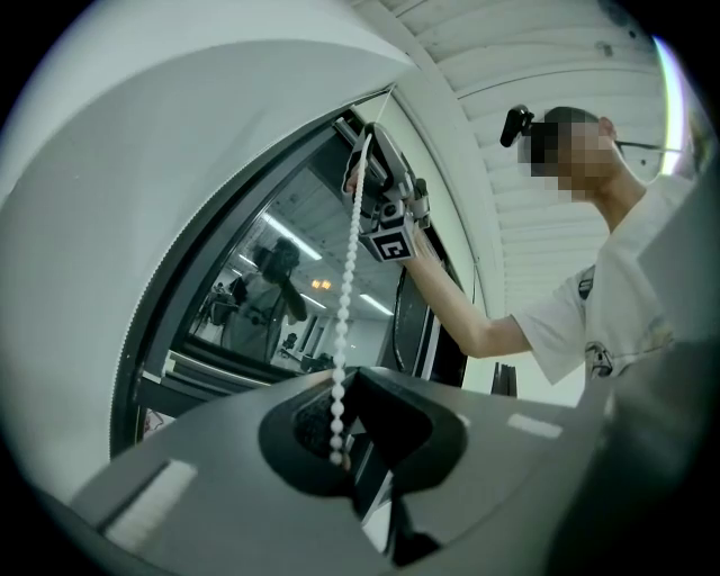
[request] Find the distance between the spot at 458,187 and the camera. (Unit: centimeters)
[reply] roughly 100.9 cm
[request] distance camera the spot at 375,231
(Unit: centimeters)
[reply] roughly 22.7 cm
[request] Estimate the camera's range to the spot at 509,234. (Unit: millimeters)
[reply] roughly 1372 mm
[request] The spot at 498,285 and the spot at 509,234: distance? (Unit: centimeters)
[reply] roughly 69.5 cm
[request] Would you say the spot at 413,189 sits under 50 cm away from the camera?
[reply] yes
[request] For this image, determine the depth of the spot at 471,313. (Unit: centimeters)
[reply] roughly 29.0 cm
